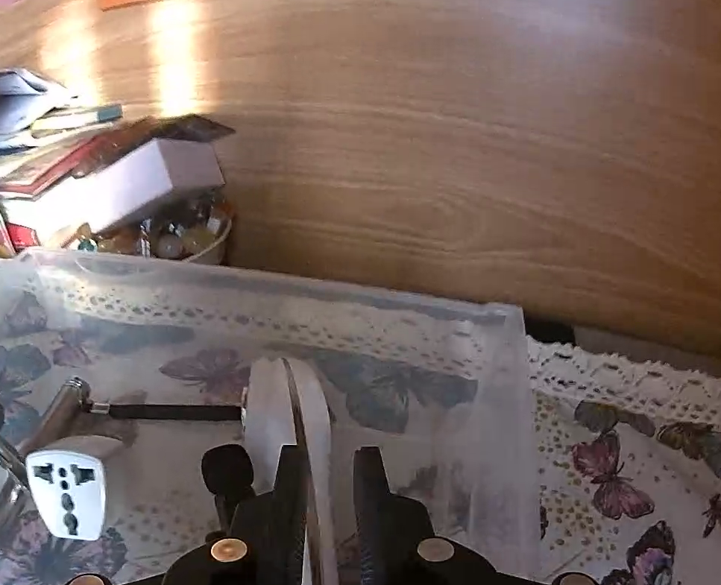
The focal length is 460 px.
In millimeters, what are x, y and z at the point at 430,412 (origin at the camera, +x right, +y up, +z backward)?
(36, -60, -225)

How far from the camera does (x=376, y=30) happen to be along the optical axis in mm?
241

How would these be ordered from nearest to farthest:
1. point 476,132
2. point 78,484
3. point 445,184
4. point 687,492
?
point 78,484
point 687,492
point 476,132
point 445,184

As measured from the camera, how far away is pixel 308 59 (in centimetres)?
25.8

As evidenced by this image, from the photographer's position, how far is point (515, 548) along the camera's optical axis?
10.7cm

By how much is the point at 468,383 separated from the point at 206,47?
265 mm

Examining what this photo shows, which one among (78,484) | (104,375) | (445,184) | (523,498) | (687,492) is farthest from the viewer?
(445,184)

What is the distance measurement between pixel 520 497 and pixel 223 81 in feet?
0.947

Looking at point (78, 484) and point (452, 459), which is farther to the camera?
point (452, 459)

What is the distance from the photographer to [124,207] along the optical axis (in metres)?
0.252

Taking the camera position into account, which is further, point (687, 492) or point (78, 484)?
point (687, 492)

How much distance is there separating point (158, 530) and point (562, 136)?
29.9cm

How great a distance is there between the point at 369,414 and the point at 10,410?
203 mm

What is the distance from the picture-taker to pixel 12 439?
0.599 ft

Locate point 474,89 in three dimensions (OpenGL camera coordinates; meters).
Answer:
(0.068, 0.121, -0.249)

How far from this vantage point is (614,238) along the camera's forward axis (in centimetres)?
27.5

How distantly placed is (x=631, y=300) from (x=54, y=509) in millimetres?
361

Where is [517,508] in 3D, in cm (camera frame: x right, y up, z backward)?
(4.5, -5.8, -11.2)

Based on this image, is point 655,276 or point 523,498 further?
point 655,276

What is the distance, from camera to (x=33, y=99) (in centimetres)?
25.9

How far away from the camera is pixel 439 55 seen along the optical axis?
0.242m

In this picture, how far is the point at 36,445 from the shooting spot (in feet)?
0.563

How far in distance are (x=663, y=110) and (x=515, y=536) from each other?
25.5cm
